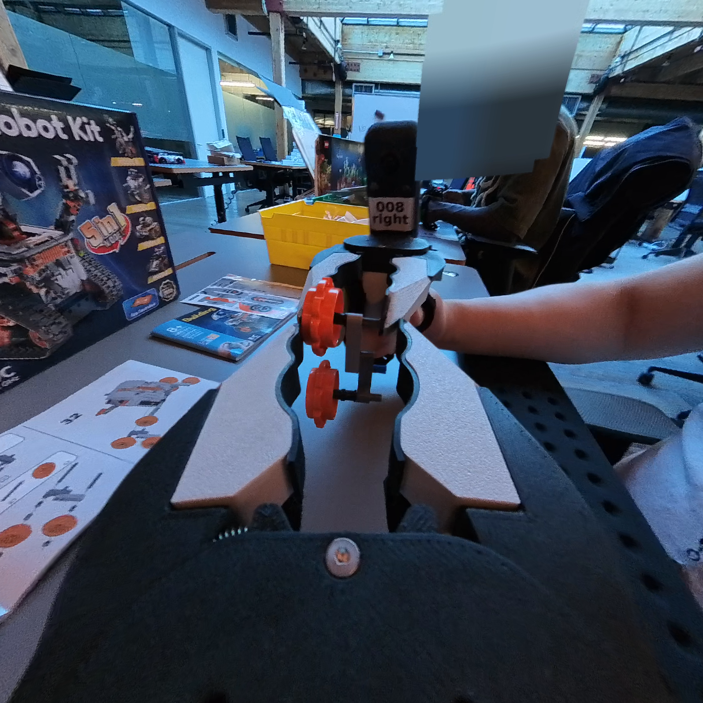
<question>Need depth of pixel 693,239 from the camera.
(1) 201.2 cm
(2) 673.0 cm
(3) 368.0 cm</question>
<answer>(3)</answer>
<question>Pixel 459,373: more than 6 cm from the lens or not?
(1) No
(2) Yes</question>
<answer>(2)</answer>
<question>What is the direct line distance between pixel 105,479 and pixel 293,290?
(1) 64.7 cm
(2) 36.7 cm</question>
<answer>(2)</answer>
